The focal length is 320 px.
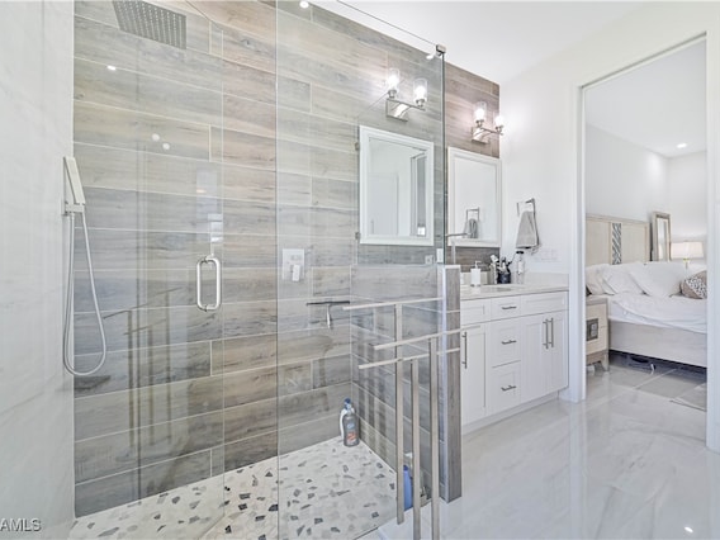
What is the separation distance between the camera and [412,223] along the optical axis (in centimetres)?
187

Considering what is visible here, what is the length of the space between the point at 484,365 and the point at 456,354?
689 millimetres

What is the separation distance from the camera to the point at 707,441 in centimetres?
184

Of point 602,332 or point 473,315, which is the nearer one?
point 473,315

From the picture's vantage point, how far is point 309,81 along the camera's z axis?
4.83 feet

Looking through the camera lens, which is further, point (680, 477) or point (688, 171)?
point (688, 171)

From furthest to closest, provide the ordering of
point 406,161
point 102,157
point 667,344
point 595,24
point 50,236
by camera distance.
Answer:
point 667,344
point 595,24
point 406,161
point 102,157
point 50,236

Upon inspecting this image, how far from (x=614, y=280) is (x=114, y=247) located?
4213mm

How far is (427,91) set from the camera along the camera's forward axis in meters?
1.97

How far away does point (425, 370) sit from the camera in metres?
1.41

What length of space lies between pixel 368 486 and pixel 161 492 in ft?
3.03

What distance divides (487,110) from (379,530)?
3173mm

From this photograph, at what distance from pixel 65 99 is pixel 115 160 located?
0.85 feet

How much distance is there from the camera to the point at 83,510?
1.33 metres

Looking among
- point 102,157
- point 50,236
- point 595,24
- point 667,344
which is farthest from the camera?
point 667,344

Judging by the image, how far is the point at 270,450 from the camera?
1.83 meters

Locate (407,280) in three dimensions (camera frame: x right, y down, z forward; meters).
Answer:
(0.22, 0.05, 1.50)

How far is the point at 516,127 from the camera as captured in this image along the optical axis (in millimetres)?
2886

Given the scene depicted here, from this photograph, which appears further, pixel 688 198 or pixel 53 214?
pixel 688 198

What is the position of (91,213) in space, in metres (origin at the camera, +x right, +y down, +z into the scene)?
(-1.15, -0.24, 1.37)

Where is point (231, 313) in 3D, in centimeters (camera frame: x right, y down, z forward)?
(-69, 23, 173)

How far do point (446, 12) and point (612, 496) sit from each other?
2.88m

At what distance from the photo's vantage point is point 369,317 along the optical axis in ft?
4.61
